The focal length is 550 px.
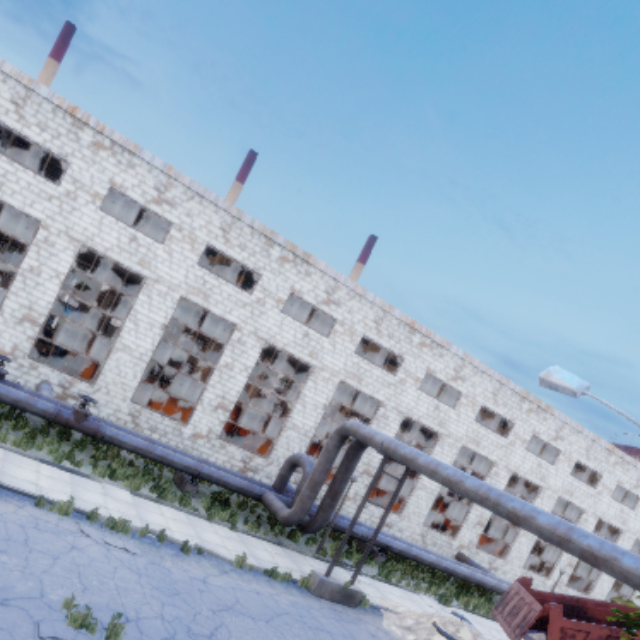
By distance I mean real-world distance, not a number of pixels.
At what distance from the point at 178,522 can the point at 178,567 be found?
3.41 m

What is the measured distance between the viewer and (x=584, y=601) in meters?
18.8

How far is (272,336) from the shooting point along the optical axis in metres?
25.6

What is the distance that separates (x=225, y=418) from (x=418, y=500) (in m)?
12.6

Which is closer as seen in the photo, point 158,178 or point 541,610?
point 541,610

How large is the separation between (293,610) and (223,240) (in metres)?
15.6

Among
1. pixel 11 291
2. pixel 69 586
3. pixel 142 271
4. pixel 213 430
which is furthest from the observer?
pixel 213 430

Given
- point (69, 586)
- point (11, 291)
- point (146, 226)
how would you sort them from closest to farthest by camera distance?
point (69, 586) < point (11, 291) < point (146, 226)

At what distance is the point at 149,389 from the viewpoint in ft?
85.8

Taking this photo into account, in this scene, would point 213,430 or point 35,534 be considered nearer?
point 35,534

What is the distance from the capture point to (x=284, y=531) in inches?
824

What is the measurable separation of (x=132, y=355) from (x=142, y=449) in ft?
17.3

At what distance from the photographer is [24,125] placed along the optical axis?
803 inches

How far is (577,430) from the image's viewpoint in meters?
35.2

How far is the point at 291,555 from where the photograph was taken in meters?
18.8

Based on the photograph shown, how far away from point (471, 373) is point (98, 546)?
77.7 ft

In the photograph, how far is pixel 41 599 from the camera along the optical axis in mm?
8615

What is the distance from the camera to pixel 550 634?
15907mm

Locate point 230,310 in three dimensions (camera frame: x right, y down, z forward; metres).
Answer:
(-4.13, -0.32, 24.55)

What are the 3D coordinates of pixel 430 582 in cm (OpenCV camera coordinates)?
(488, 1181, 2386)

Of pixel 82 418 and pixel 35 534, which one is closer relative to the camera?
pixel 35 534

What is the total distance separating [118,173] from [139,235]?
246 cm

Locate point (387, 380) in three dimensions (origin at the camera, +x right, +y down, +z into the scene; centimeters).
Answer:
(337, 330, 2873)
